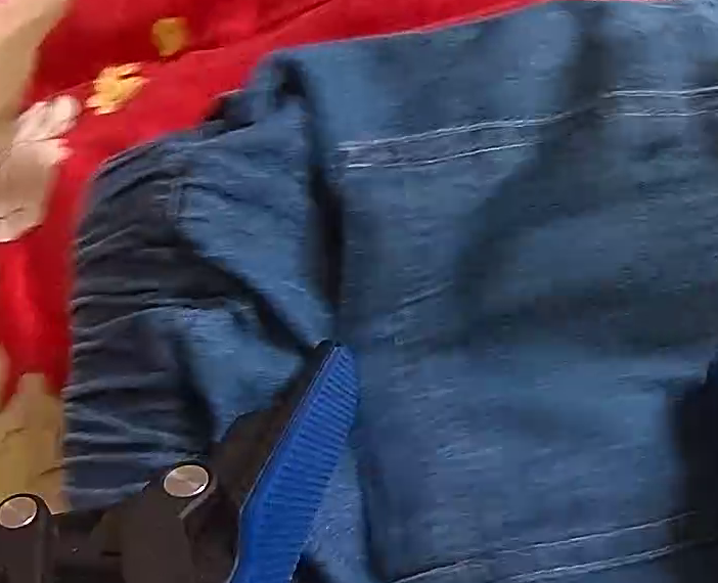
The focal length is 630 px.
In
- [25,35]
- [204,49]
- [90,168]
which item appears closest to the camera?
[90,168]

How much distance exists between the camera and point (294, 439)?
0.303ft

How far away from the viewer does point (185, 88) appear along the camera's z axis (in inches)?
8.93

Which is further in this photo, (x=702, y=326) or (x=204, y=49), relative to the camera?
(x=204, y=49)

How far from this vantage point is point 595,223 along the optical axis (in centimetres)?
11.9

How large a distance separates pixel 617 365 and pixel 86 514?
0.094m

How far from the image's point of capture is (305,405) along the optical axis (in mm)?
99

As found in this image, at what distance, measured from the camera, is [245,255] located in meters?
0.119

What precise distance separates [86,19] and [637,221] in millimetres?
286

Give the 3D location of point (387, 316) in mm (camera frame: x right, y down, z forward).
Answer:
(5, 5, 120)

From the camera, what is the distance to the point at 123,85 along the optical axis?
255 millimetres

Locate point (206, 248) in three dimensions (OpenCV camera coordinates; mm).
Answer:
(-29, -7, 117)

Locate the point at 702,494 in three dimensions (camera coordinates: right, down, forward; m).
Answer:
(0.055, 0.037, 0.091)

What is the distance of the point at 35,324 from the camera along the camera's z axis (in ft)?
0.602

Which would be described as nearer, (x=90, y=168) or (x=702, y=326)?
(x=702, y=326)

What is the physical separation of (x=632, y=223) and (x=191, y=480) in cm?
9.5

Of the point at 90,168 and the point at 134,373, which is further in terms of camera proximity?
the point at 90,168

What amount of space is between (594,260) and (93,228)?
0.106 meters

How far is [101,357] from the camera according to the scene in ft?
0.388

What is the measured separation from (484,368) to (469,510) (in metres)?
0.027

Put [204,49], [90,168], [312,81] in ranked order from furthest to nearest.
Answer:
[204,49], [90,168], [312,81]

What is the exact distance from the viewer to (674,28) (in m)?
0.129

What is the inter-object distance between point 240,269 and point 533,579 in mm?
74
